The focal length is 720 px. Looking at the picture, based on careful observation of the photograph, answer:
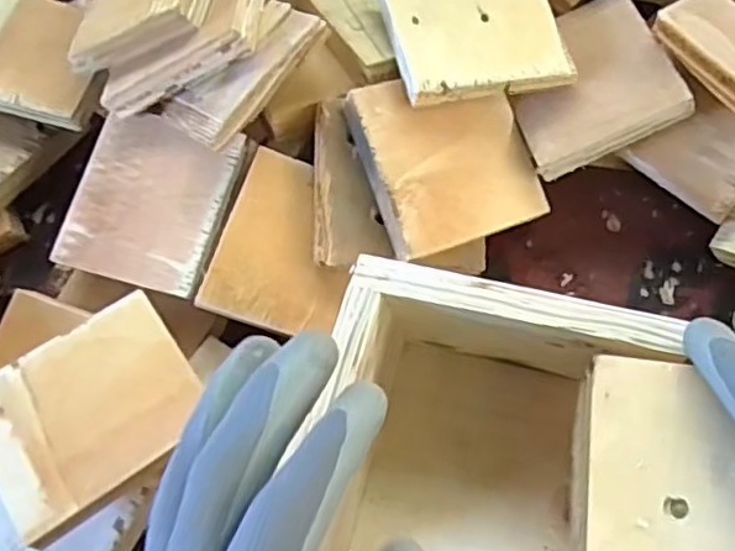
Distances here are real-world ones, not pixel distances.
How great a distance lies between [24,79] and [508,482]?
0.35 metres

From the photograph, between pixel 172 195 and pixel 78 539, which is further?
pixel 172 195

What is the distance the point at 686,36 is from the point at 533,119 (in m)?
0.09

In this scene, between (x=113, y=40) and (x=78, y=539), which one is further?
(x=113, y=40)

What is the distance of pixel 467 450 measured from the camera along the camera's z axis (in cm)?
35.8

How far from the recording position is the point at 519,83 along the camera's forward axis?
14.25 inches

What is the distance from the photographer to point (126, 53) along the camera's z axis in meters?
0.40

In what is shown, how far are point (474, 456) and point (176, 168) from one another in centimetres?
21.4

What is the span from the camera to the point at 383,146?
36.1cm

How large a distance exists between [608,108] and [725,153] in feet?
0.22

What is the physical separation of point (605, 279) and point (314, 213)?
163mm

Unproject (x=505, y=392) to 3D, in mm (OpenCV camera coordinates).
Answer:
(70, 57, 360)

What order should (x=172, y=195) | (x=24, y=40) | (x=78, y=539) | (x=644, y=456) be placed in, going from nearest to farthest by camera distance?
(x=644, y=456) → (x=78, y=539) → (x=172, y=195) → (x=24, y=40)

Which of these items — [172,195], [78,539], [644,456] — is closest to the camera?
[644,456]

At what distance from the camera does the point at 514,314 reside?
296 mm

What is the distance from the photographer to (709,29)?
339 millimetres

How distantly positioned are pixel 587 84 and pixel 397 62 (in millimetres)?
103

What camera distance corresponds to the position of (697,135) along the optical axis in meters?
0.36

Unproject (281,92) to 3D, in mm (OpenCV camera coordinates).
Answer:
(-43, -97, 380)

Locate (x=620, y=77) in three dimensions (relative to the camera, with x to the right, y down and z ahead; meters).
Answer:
(0.136, -0.106, 0.365)

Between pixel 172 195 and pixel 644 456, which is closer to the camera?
pixel 644 456

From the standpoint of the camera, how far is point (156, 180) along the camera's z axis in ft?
1.30

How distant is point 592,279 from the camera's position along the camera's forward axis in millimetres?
390
